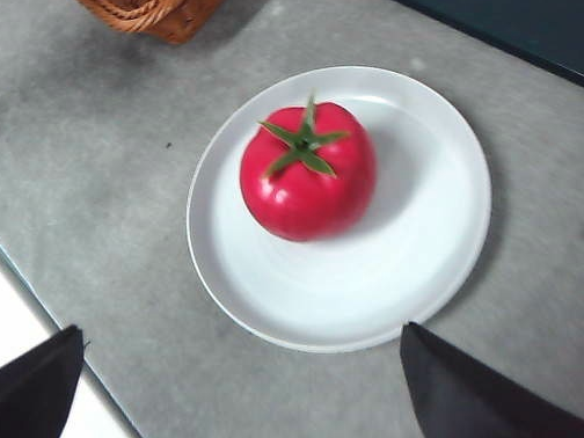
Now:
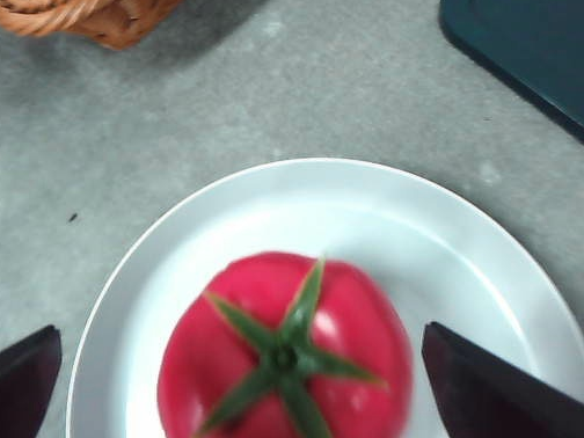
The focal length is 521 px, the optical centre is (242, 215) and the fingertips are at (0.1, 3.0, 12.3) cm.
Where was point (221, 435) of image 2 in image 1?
[272, 178]
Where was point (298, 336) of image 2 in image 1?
[308, 132]
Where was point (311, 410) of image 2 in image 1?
[318, 160]
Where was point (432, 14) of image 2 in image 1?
out of view
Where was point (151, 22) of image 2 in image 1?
[200, 21]
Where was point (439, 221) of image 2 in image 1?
[391, 93]
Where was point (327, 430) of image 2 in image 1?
[327, 165]
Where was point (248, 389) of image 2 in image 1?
[284, 159]
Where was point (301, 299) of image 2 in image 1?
[307, 116]
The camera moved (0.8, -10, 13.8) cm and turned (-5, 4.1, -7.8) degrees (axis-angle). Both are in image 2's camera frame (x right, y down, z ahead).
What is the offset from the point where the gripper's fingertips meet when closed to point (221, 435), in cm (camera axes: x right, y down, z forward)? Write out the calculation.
In image 1: (272, 178)
Lens distortion: small
With the camera's turn undone = (272, 178) rotated by (5, -4.1, 7.8) degrees = (243, 134)
Shift in y = 134 - 435 = -301 px
Pixels from centre = 134 - 215 = -81 px
Depth = (focal length · move down - pixels from centre · move ahead) / shift = (521 · (-10) - (-81) · 13.8) / (-301) = (-5210 - (-1117.8)) / (-301) = -4092.2 / (-301) = 13.6 cm
Right of the camera = (x - centre x) · depth / focal length = (221 - 242) · 13.6 / 521 = -0.5 cm
Down from the camera = (y - centre y) · depth / focal length = (435 - 215) · 13.6 / 521 = 5.7 cm
Offset = (right, down, depth) - fingertips = (-0.5, 5.7, 13.6) - (0.1, 3.0, 12.3) = (-0.6, 2.7, 1.3) cm
Would the fingertips close on that exact spot? no
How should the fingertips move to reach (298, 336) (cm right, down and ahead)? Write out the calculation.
In image 1: (308, 132)
Lens distortion: small
With the camera's turn undone = (308, 132) rotated by (5, -4.1, 7.8) degrees = (285, 93)
Shift in y = 93 - 336 = -243 px
Pixels from centre = 93 - 215 = -122 px
Depth = (focal length · move down - pixels from centre · move ahead) / shift = (521 · (-10) - (-122) · 13.8) / (-243) = (-5210 - (-1683.6)) / (-243) = -3526.4 / (-243) = 14.5 cm
Right of the camera = (x - centre x) · depth / focal length = (298 - 242) · 14.5 / 521 = 1.6 cm
Down from the camera = (y - centre y) · depth / focal length = (336 - 215) · 14.5 / 521 = 3.4 cm
Offset = (right, down, depth) - fingertips = (1.6, 3.4, 14.5) - (0.1, 3.0, 12.3) = (1.5, 0.4, 2.2) cm
Would the fingertips close on that exact spot? no
